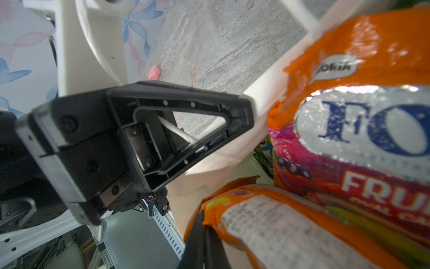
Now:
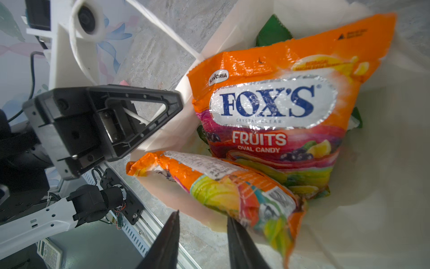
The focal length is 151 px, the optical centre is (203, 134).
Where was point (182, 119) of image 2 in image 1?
[245, 137]
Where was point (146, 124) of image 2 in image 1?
[191, 142]
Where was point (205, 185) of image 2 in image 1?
out of view
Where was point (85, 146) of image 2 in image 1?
[107, 180]
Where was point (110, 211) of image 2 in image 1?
[142, 199]
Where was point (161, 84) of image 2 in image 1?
[195, 69]
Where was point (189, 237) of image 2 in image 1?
hidden
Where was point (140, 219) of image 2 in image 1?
[169, 211]
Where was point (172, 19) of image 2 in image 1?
out of view
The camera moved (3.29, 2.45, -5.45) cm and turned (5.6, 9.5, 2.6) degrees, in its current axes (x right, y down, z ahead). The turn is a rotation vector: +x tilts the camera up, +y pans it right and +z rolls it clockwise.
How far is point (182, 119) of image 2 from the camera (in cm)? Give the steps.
Match in image 1: (245, 137)
Lens distortion: small
Without the rotation = (245, 137) rotated by (-5.6, -9.5, -2.6) degrees = (220, 150)
Parallax in x = 220 - 182 = 38 px
Pixels from centre = 220 - 203 = 17 px
Depth = (focal length * move right - pixels from centre * move ahead) / parallax = (151 * 3.29 - 17 * (-5.45)) / 38 = (496.79 - (-92.65)) / 38 = 589.44 / 38 = 15.5 cm
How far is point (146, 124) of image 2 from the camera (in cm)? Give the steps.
Match in image 1: (191, 142)
Lens distortion: small
Without the rotation = (191, 142) rotated by (-5.6, -9.5, -2.6) degrees = (166, 159)
Parallax in y = 159 - 124 = 35 px
Pixels from centre = 159 - 134 = 25 px
Depth = (focal length * move down - pixels from centre * move ahead) / parallax = (151 * 2.45 - 25 * (-5.45)) / 35 = (369.95 - (-136.25)) / 35 = 506.2 / 35 = 14.5 cm
